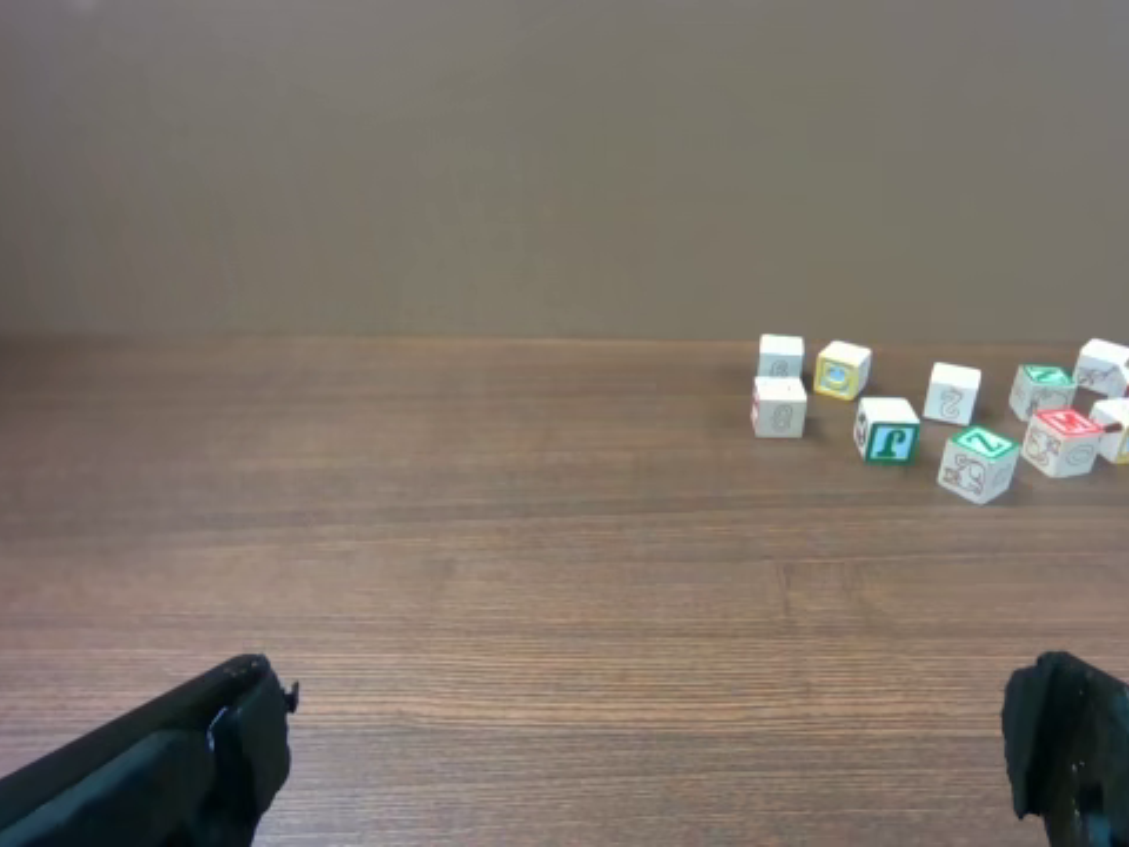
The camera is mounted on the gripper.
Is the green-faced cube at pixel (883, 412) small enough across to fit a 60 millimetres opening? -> Yes.
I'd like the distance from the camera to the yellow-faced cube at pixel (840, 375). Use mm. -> Around 532 millimetres.
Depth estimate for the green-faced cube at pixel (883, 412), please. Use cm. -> 46 centimetres, roughly.
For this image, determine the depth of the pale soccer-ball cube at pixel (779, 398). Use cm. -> It's about 48 centimetres away.
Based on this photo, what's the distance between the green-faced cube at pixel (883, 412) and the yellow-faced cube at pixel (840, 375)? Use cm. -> About 8 centimetres apart.
